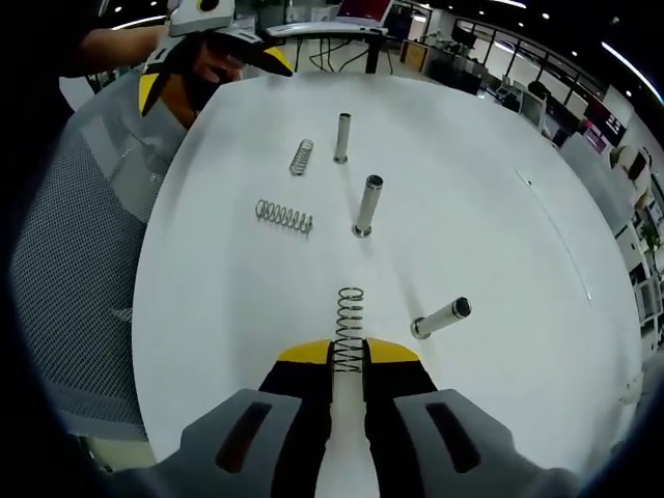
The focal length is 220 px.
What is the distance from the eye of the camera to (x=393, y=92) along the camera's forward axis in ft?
1.369

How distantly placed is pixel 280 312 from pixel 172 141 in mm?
327

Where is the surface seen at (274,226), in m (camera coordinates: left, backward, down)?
(0.057, -0.187, -0.017)

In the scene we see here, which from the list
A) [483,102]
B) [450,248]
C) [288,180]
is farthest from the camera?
[483,102]

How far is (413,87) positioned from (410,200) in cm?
49.0

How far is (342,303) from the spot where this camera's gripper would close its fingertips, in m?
0.038

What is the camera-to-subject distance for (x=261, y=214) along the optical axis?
191mm

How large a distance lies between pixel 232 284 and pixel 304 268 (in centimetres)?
5.9

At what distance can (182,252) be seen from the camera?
0.538 ft

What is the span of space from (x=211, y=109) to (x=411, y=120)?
0.391 meters

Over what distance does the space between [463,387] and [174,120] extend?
1.677 feet

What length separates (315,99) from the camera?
13.75 inches

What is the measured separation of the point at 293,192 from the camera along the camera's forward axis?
211mm

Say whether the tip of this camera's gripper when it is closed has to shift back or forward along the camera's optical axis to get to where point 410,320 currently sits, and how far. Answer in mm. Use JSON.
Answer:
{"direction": "forward", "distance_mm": 28}

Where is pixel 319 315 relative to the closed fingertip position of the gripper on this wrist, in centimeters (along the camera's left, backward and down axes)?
(1.9, -2.5, -1.2)

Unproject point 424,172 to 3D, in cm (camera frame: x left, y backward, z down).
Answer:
(-10.5, -24.9, -9.1)

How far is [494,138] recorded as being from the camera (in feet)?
1.216

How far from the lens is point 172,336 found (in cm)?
12.5

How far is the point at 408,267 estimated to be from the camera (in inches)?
6.97

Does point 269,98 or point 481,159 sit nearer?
point 481,159

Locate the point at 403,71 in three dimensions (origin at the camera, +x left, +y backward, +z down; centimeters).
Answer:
(-118.9, -307.3, -330.7)

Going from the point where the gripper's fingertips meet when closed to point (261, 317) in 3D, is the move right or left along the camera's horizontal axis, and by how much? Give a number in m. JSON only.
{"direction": "left", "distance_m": 0.060}

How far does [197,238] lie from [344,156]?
177 millimetres

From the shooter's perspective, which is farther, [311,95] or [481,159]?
[311,95]

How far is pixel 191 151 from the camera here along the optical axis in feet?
0.802

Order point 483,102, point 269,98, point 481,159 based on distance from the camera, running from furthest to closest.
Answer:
1. point 483,102
2. point 269,98
3. point 481,159

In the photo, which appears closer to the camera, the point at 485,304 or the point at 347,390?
the point at 347,390
